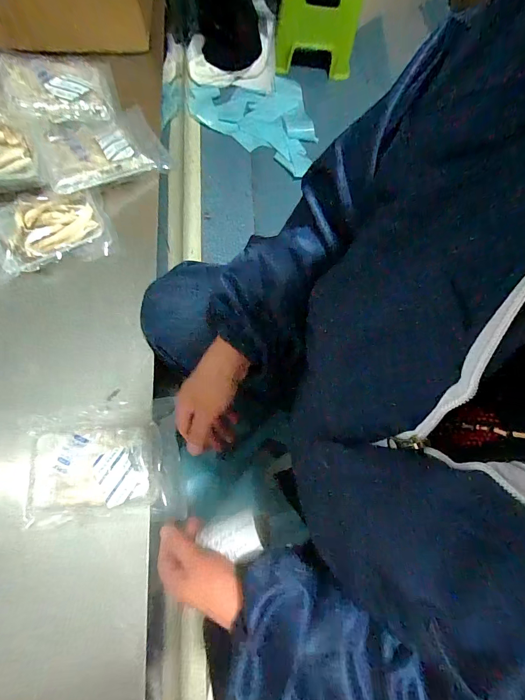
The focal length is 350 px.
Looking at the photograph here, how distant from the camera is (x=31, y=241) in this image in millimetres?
537

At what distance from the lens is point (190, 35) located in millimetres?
1144

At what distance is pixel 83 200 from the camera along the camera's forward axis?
56.9cm

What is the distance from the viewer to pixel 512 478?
136mm

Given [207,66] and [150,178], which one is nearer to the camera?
[150,178]

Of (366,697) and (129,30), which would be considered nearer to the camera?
(366,697)

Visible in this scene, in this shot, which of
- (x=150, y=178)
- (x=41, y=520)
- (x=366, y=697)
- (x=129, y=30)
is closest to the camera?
(x=366, y=697)

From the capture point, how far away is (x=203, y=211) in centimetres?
108.9

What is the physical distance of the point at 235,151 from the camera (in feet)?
3.838

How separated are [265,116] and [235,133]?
107 millimetres

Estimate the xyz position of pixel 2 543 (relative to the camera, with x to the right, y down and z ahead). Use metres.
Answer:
(-0.539, 0.403, 0.684)

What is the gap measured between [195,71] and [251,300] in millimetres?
1251

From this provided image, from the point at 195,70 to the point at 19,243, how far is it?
1063 millimetres

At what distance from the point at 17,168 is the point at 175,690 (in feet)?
3.098

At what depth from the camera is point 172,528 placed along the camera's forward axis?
402mm

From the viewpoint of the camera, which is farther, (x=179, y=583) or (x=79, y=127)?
(x=79, y=127)

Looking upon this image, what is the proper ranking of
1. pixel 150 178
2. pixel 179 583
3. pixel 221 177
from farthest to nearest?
pixel 221 177
pixel 150 178
pixel 179 583

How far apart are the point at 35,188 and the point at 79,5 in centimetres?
50.9

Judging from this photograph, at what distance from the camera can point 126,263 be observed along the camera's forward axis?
0.571 m

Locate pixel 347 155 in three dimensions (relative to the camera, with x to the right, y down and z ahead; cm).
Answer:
(7.4, -16.7, 31.6)

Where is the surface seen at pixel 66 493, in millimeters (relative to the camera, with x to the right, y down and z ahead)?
(-250, 183, 426)

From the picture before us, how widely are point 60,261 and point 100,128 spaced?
270mm

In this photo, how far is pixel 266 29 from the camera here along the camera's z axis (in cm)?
119.3
